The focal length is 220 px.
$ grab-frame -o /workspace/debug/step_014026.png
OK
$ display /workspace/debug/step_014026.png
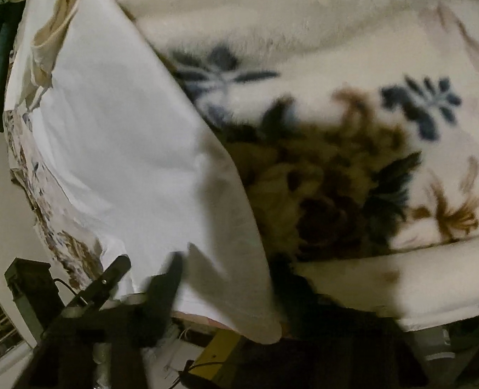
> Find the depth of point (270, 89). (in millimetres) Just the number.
75
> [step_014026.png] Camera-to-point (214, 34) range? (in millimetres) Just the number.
70
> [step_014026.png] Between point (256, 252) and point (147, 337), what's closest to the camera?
point (147, 337)
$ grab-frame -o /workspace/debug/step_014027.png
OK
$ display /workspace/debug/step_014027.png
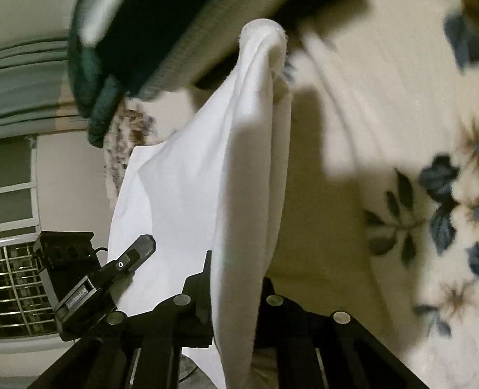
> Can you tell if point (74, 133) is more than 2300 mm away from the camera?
no
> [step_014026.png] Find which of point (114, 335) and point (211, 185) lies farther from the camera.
point (211, 185)
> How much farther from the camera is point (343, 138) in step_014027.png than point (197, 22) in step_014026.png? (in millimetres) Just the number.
68
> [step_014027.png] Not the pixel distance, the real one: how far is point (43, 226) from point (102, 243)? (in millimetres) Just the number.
397
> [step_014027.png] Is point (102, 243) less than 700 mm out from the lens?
no
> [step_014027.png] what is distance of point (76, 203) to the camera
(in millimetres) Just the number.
1017
